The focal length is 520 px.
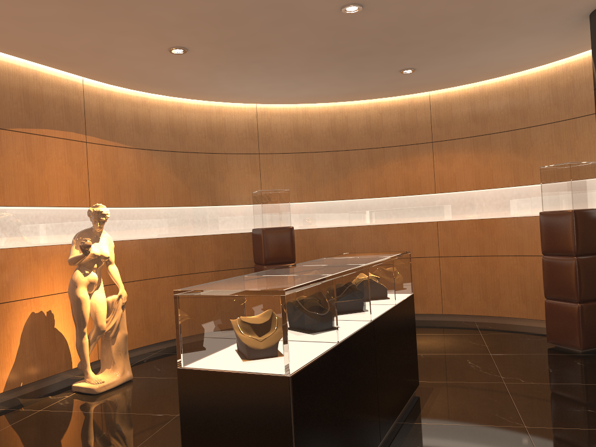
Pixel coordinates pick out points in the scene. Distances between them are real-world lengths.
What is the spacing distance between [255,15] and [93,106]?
2.64 m

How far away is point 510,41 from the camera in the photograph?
17.9 feet

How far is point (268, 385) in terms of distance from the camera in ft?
7.45

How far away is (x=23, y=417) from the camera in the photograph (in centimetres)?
442

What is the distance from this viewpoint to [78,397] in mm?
4876

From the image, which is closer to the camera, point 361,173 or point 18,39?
point 18,39

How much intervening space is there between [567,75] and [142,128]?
209 inches

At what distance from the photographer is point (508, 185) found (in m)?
6.90

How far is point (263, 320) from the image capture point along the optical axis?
2.28 metres

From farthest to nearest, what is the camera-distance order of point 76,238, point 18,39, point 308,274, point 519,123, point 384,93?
point 384,93, point 519,123, point 76,238, point 18,39, point 308,274

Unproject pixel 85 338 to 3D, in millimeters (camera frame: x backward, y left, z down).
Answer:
(-5081, 2088, 1132)

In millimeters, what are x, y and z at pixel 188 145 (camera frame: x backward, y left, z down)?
(-7094, 1508, -1076)

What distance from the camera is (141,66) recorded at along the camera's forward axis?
5.56 meters

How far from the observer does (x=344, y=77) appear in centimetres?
641

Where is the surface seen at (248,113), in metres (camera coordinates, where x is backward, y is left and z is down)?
(-7.58, 0.72, -1.62)

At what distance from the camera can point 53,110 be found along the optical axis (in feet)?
18.1

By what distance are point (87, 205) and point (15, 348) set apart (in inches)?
67.5

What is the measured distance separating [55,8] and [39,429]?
3330mm

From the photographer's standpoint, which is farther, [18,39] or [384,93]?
[384,93]

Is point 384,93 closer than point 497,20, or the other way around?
point 497,20

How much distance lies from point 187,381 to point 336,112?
19.6ft

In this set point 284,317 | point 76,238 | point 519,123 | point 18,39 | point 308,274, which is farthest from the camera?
point 519,123

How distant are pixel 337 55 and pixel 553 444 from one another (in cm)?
412
